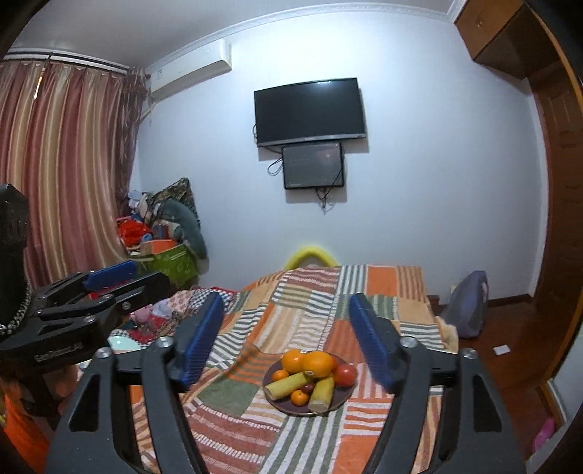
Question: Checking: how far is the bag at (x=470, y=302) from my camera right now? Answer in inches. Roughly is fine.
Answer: Around 41 inches.

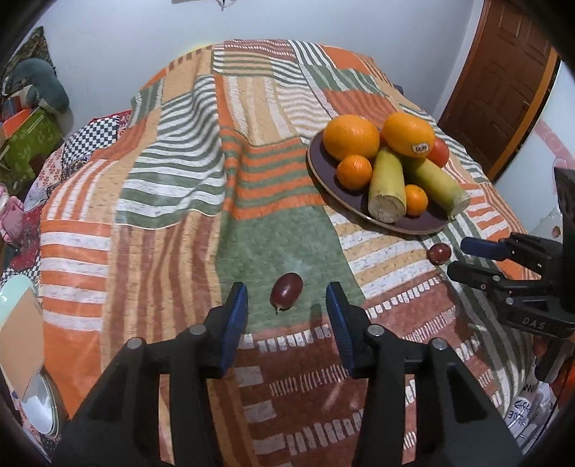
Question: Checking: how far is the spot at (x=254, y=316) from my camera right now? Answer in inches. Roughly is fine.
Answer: Around 6 inches.

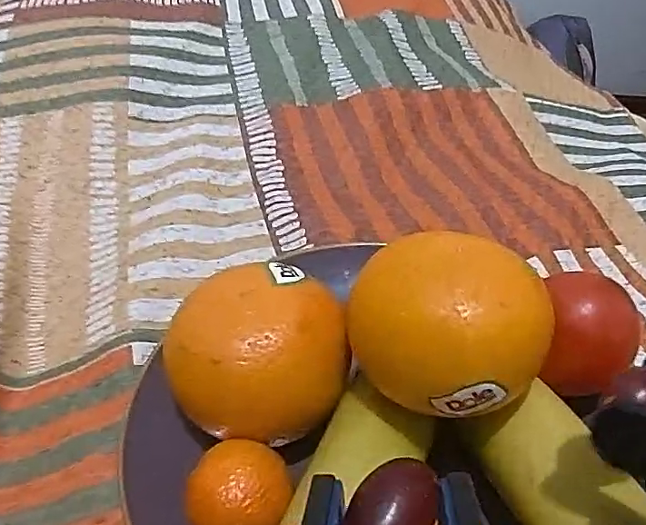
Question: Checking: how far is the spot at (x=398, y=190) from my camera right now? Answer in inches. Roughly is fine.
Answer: Around 13 inches.

